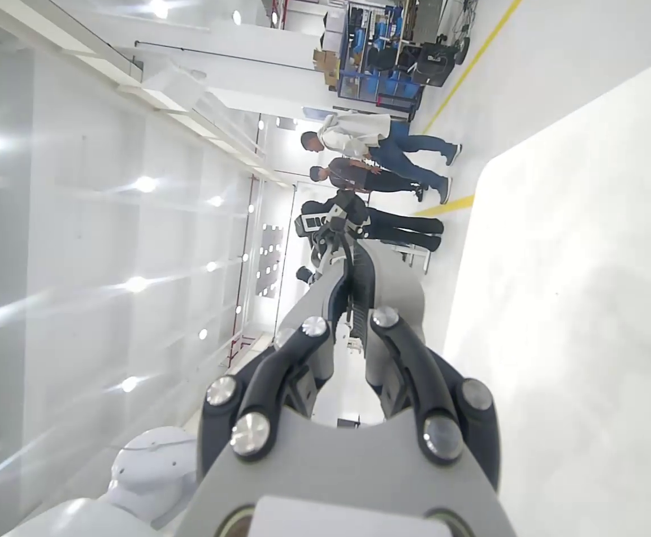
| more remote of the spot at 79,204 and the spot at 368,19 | spot at 79,204 |
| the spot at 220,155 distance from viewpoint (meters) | 8.12 |
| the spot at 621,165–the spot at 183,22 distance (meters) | 8.25 |
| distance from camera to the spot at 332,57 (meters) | 4.53 |
